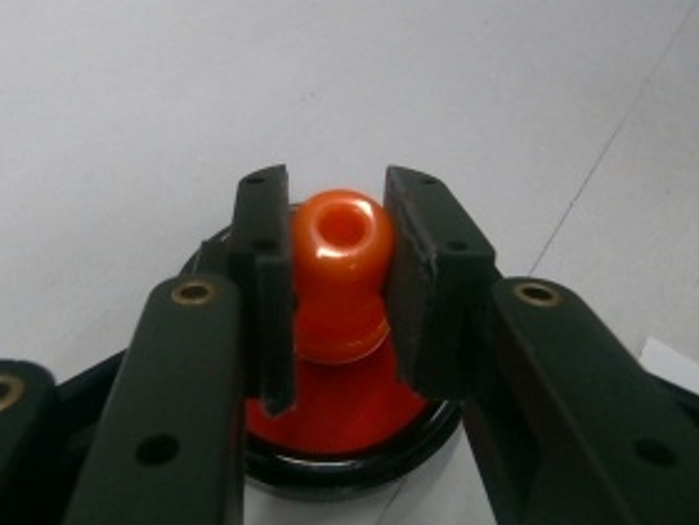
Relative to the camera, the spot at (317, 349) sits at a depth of 10 centimeters.
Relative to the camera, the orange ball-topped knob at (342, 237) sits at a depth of 10 centimeters.
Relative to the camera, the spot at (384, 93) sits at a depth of 18 centimeters.
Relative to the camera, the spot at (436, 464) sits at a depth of 12 centimeters.
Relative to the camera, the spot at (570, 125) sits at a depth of 18 centimeters.
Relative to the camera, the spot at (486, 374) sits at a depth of 8 centimeters.
